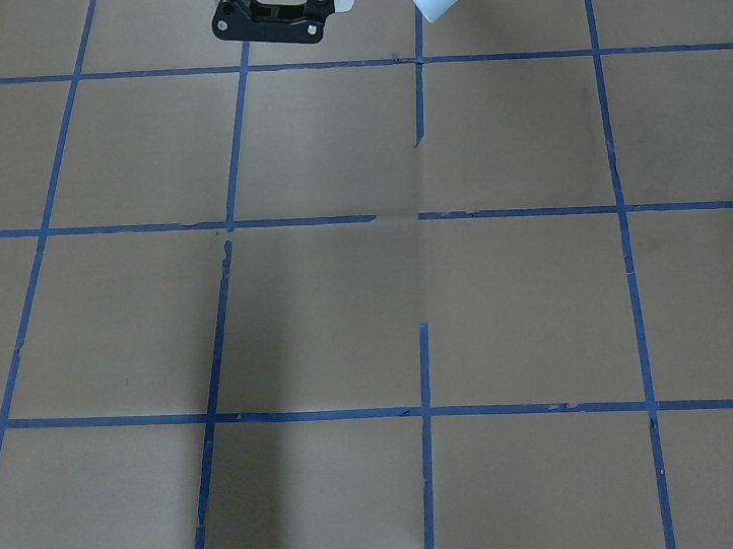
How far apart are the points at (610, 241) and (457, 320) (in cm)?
21.1
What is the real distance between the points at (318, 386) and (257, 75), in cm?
44.7
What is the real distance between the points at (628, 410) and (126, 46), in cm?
83.5
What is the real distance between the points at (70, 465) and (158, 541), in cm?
13.4
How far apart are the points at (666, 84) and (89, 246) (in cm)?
77.8
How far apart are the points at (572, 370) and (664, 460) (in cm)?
13.0
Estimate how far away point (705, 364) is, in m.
0.792
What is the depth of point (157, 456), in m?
0.779
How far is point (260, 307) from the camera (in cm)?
84.5
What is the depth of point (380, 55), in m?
0.987
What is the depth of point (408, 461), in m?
0.765
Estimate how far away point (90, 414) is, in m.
0.802
